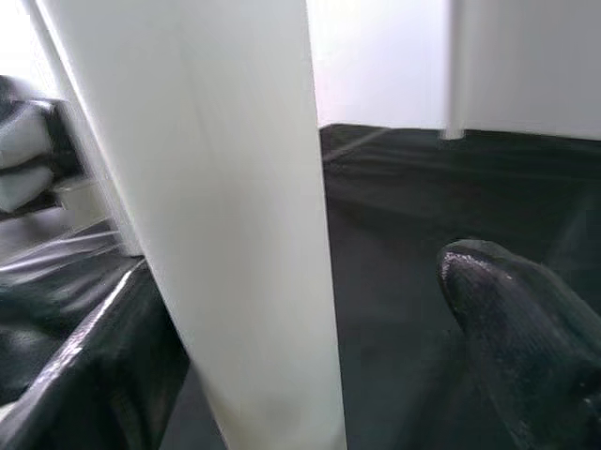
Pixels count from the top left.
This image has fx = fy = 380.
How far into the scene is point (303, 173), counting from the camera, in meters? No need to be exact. about 0.06 meters
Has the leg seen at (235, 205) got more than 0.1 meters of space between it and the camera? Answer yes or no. no
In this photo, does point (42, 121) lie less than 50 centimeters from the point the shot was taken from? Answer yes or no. yes
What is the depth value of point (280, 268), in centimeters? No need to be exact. about 6 centimeters
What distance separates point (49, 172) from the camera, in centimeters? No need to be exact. about 24 centimeters
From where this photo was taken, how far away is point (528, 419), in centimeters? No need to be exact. about 7 centimeters
